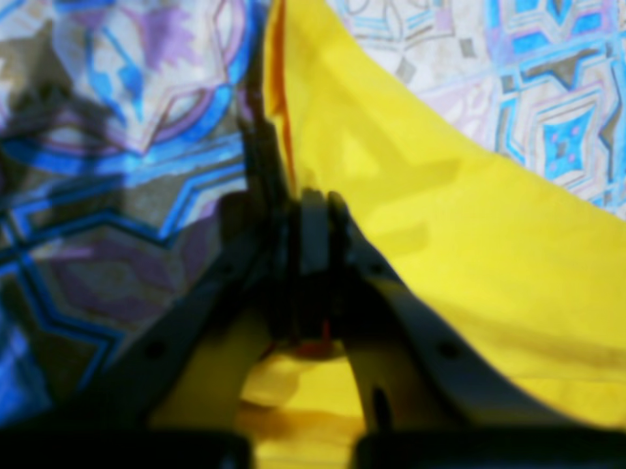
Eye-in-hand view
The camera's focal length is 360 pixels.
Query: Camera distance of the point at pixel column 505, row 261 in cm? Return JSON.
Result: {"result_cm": 16.4}
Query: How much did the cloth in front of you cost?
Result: Can't tell from the photo.
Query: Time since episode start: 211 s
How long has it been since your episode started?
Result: It has been 211 seconds since the episode started.
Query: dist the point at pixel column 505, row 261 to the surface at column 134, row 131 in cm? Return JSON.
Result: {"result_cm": 15.9}
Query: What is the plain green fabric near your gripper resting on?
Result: The plain fabric near my gripper is yellow, not green, and it rests on a patterned surface.
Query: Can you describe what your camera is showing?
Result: My dark gripper is up against a piece of yellow fabric lying on a surface with a blue, white and purplish geometric pattern.
